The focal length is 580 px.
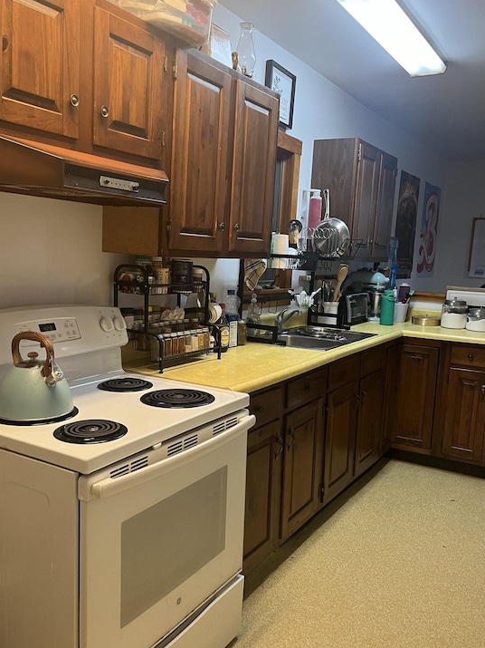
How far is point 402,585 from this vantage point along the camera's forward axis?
8.07 ft

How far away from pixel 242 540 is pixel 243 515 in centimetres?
10

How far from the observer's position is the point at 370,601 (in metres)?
2.33

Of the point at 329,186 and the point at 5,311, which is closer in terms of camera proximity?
the point at 5,311

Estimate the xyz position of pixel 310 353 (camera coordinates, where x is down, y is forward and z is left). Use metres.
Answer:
(0.14, 2.81, -0.33)

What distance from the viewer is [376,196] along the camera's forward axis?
4.17 meters

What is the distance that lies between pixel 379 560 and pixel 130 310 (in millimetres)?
1612

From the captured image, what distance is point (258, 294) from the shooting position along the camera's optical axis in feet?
11.0

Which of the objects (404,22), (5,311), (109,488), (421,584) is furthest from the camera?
(404,22)

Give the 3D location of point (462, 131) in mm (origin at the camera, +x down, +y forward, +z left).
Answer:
(-1791, 5483, -2061)

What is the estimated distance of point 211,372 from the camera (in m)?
2.31

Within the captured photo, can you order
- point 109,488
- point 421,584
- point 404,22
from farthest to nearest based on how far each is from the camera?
point 404,22 > point 421,584 > point 109,488

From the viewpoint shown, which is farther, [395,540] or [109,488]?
[395,540]

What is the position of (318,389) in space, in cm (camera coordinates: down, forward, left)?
(31, 272, -36)

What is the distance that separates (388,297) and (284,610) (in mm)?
2444

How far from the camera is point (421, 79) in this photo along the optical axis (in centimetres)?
399

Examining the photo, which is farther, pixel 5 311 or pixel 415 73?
pixel 415 73

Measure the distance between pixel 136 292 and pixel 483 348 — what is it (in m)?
2.35

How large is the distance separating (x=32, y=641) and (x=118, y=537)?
370 mm

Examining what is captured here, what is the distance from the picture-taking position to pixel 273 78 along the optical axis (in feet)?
11.0

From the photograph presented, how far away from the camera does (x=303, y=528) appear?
9.52 feet

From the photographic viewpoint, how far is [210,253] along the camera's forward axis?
7.81 ft

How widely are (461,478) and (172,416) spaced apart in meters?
2.66
